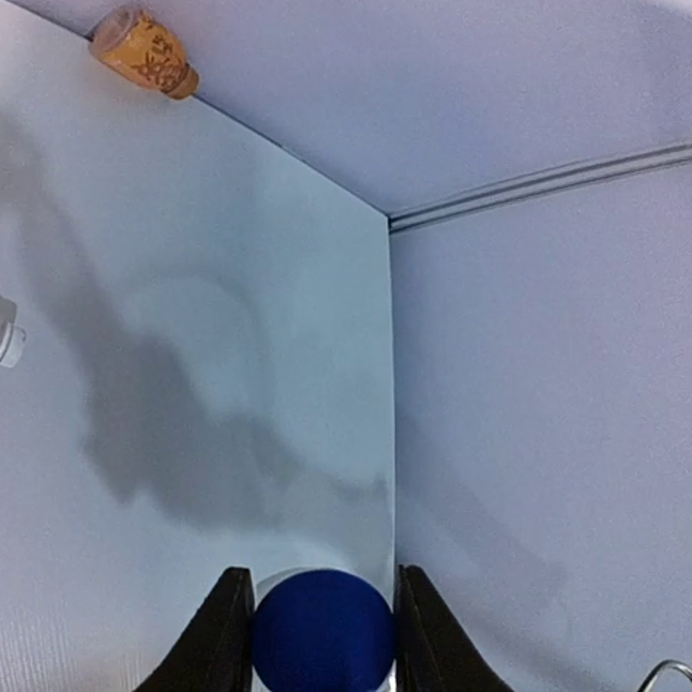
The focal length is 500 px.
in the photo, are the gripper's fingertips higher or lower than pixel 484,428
Lower.
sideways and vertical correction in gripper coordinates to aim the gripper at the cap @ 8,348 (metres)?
Left by 0.216 m and down by 0.047 m.
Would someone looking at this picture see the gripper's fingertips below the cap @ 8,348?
Yes.
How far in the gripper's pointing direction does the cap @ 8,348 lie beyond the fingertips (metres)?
0.202 m.
